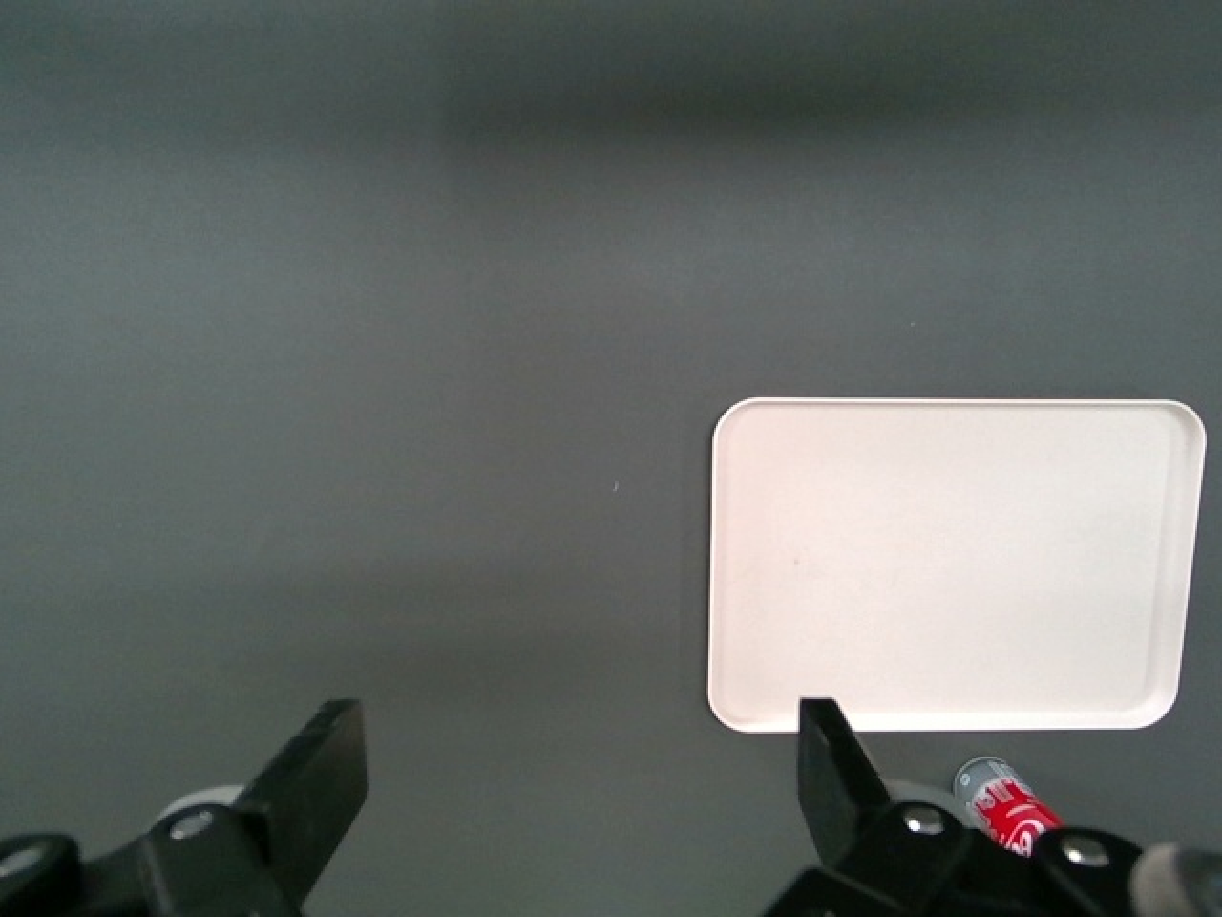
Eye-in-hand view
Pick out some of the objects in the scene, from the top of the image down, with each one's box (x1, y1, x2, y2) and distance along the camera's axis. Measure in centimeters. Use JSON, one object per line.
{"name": "white plastic tray", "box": [708, 399, 1205, 732], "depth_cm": 57.6}
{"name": "red soda can", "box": [953, 757, 1062, 856], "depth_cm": 55.9}

